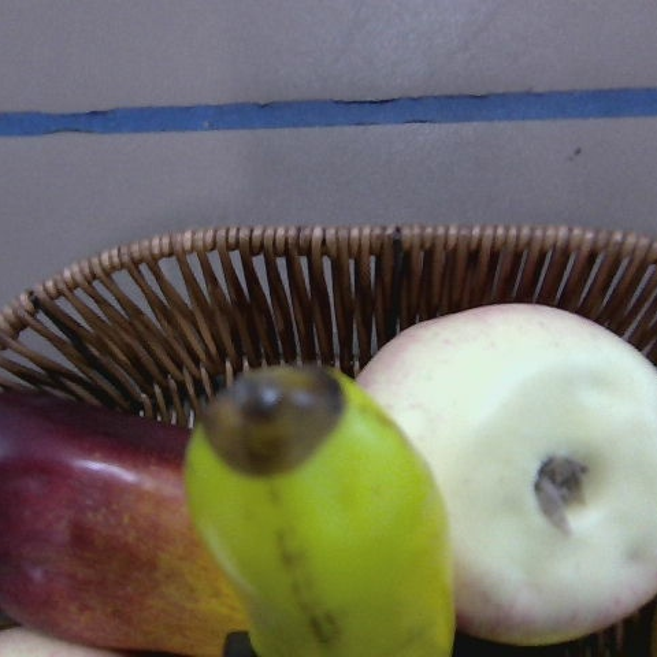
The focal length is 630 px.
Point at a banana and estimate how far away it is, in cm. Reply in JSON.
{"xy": [318, 507], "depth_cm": 9.3}
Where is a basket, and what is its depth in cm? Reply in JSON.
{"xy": [148, 325], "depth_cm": 20.1}
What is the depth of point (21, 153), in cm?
24.7
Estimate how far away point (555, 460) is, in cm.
13.1
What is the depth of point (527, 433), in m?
0.13
